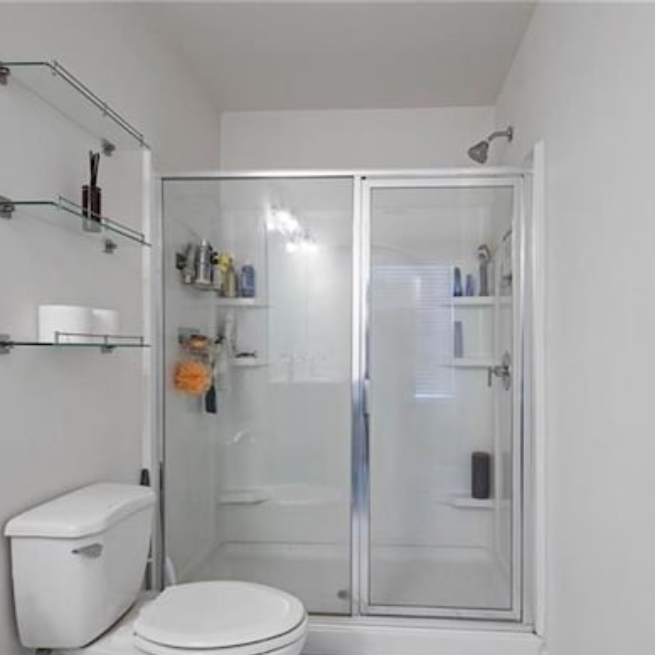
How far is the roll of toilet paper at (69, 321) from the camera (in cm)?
146.4
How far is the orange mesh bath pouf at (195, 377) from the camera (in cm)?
231.8
